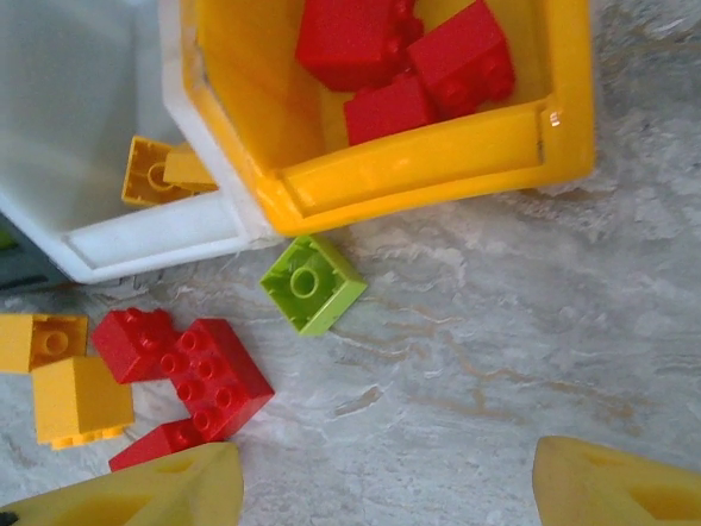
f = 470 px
To shift the view from the green lego @ (313,285) toward the red lego @ (461,60), should the camera pan left or right?
Options: right | left
right
Looking at a see-through print of this image from the printed side, is the green lego @ (313,285) to the left or right of the red lego @ (461,60)?
Options: right | left
left
